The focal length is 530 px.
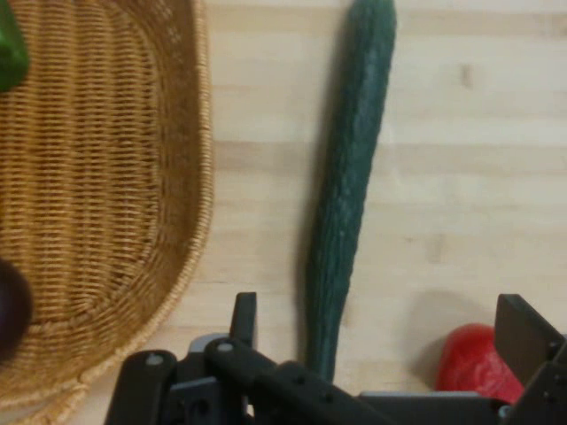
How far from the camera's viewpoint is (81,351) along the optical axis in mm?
371

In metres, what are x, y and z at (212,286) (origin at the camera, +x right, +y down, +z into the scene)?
(-0.053, 0.056, 0.399)

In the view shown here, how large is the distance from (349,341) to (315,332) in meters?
0.028

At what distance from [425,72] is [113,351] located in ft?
1.038

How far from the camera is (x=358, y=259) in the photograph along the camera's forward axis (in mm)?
406

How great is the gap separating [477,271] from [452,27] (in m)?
0.202

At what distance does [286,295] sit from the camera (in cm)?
39.9

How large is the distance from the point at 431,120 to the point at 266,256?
0.171m

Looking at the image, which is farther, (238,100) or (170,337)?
(238,100)

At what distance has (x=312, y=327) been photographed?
1.270ft

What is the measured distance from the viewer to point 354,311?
39.8 centimetres

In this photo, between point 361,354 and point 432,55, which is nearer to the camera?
point 361,354

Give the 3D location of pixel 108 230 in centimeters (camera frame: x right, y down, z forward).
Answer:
(-13.0, 1.4, 40.0)

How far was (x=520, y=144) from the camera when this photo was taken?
429 millimetres

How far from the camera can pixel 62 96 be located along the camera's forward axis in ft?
1.369

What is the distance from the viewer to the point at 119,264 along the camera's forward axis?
15.55 inches

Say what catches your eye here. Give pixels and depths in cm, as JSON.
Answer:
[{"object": "red bell pepper", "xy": [469, 359], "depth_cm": 35.9}, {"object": "basket", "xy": [199, 177], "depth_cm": 34.3}, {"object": "cucumber", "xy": [350, 177], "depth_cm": 39.1}]

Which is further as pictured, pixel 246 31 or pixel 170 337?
pixel 246 31
